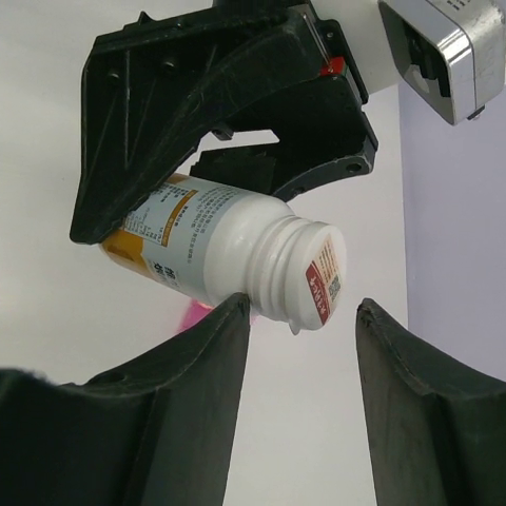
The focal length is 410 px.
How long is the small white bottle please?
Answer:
0.090 meters.
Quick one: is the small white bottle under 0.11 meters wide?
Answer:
Yes.
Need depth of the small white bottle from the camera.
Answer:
0.146 meters.
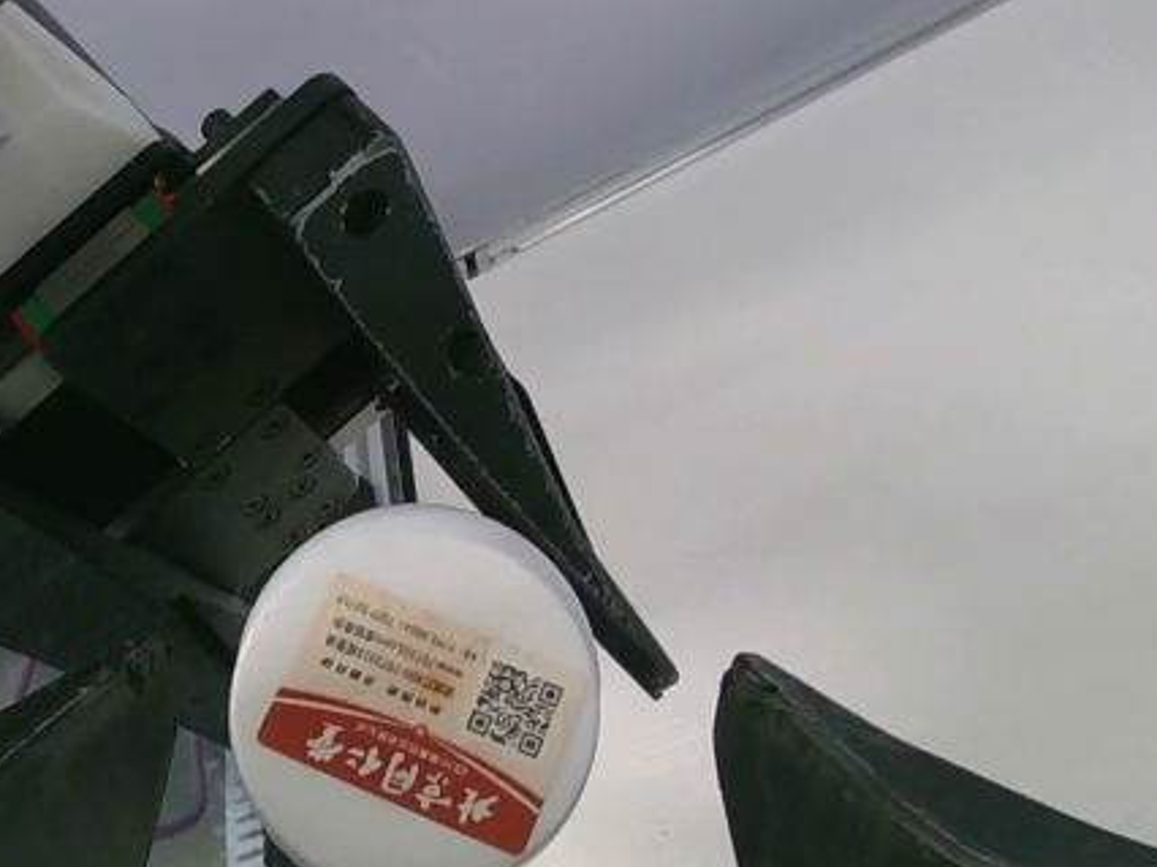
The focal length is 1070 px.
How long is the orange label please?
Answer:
0.031 meters.
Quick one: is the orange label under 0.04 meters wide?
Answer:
Yes.
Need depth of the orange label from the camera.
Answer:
0.117 meters.
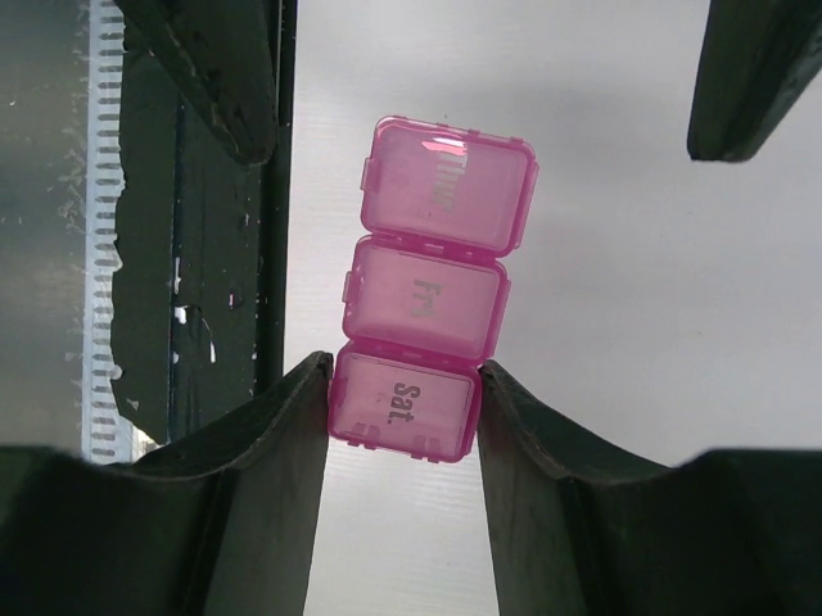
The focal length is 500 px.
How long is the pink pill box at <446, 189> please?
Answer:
0.084 meters.
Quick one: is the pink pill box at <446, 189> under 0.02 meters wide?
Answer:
No.
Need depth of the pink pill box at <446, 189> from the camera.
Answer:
0.119 meters.
